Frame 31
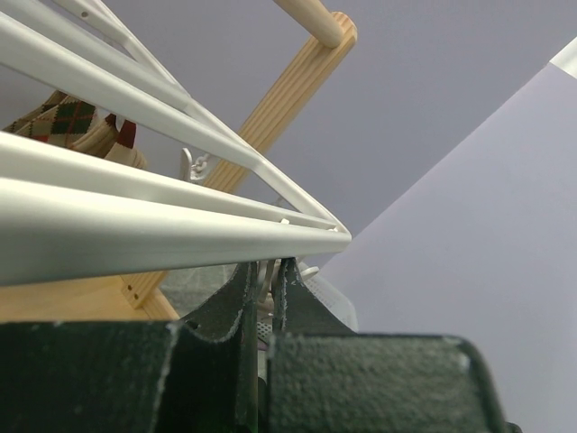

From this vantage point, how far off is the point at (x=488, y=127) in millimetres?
roughly 925 mm
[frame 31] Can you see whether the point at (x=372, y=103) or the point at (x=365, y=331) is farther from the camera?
the point at (x=365, y=331)
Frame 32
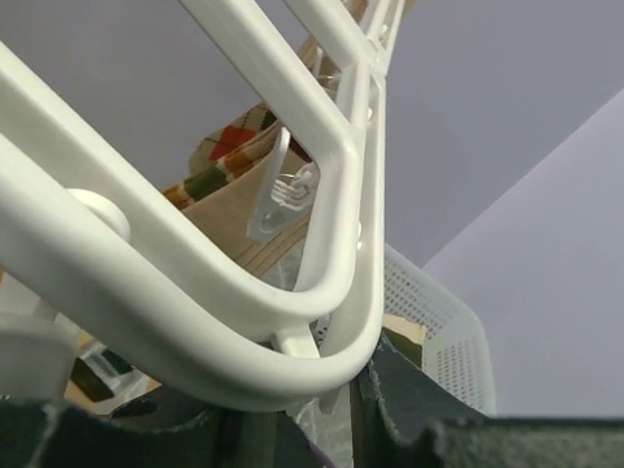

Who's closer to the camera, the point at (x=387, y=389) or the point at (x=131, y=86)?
the point at (x=387, y=389)
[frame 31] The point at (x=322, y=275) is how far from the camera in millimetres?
roughly 1196 mm
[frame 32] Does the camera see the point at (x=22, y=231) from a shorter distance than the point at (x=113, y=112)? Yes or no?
yes
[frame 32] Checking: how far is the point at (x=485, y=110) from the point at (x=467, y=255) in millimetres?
roughly 334 mm
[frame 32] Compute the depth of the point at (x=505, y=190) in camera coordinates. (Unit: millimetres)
roughly 992 mm
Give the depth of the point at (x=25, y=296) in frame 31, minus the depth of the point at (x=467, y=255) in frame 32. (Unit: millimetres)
-507 mm
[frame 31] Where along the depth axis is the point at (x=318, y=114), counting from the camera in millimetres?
roughly 730 mm
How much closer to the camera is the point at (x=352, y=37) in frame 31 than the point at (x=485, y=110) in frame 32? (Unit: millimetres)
409 mm
